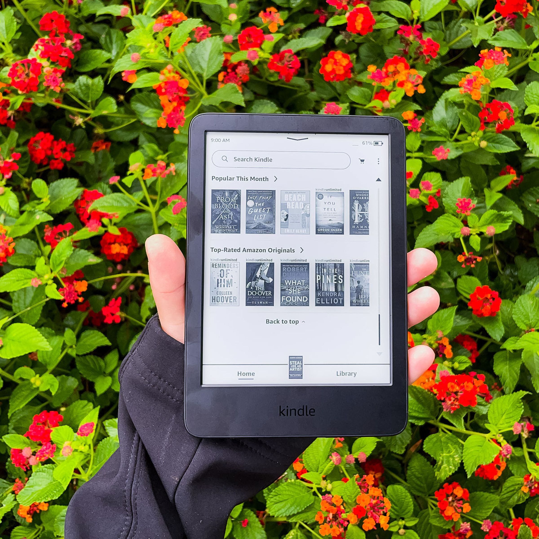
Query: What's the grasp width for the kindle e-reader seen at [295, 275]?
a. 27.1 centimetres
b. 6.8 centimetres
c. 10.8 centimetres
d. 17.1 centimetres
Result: c
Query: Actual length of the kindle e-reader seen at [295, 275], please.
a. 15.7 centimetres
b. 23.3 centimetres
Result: a
